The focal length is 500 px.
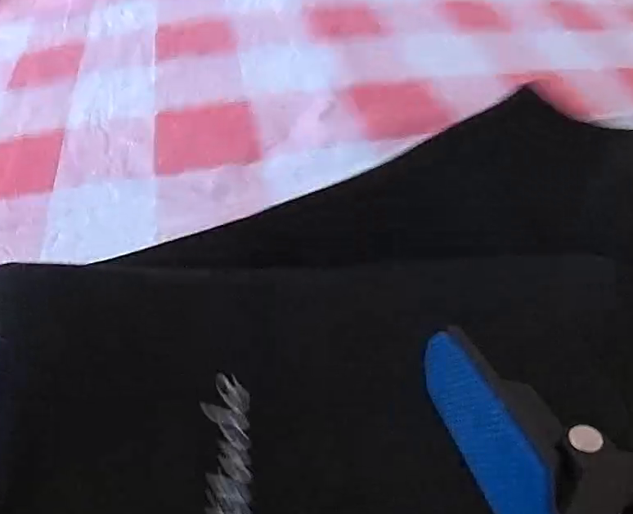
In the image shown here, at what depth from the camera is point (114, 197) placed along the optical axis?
242 mm

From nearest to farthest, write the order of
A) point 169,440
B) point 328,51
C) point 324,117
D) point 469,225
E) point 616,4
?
point 169,440 < point 469,225 < point 324,117 < point 328,51 < point 616,4

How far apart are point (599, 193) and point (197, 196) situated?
0.21 meters

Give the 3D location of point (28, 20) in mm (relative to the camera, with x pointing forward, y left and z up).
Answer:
(365, 257, 214)

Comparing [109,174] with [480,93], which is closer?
[109,174]

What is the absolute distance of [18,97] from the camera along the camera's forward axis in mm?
295

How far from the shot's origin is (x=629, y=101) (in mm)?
311

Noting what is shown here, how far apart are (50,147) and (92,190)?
0.05m

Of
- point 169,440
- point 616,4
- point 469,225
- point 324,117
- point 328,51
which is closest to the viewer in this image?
point 169,440

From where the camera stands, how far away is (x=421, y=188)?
0.23 m

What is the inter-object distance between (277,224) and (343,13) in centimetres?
23.2

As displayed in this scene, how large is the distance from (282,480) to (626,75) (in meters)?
0.39

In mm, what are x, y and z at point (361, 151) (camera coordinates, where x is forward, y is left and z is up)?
(267, -25, 56)

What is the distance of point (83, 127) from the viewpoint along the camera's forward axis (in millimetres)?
276

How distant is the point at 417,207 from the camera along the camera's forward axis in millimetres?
225

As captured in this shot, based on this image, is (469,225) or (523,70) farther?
(523,70)

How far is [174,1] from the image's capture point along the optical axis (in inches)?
14.78

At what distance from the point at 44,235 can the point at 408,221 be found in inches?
6.92

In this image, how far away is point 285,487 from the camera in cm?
13.6

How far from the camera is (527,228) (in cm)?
22.3

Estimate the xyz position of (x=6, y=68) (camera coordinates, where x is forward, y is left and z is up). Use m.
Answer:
(0.318, 0.239, 0.145)

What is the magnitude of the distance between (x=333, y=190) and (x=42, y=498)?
0.17 meters

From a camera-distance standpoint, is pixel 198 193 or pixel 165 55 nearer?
pixel 198 193
